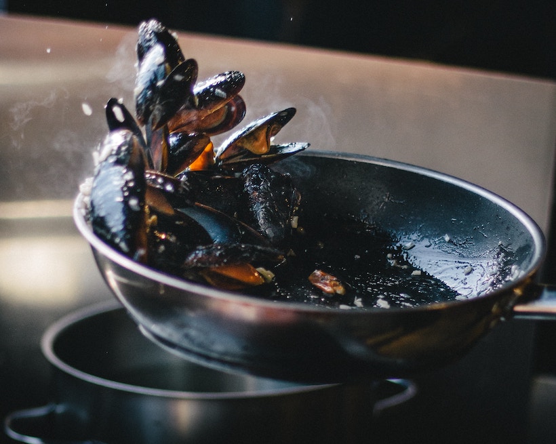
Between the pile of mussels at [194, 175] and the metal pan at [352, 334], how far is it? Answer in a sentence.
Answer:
From the metal pan at [352, 334] to the pile of mussels at [194, 175] it is 0.185 m.
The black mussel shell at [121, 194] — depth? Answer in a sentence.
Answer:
From where the picture was taken, the black mussel shell at [121, 194] is about 0.469 m away.
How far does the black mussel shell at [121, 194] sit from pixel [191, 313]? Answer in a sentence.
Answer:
In the real scene, pixel [191, 313] and the black mussel shell at [121, 194] are separated by 0.088 m, point to point.
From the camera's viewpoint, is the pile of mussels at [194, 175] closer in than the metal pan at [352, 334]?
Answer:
no
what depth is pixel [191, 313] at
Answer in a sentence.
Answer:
The camera's distance to pixel [191, 313] comes out to 0.423 m.
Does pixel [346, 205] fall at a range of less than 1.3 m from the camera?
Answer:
yes
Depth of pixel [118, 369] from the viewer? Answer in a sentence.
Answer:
Pixel [118, 369] lies at roughly 0.821 m from the camera.
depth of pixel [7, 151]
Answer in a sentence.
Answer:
From the viewpoint of this photo, pixel [7, 151] is 0.824 m away.
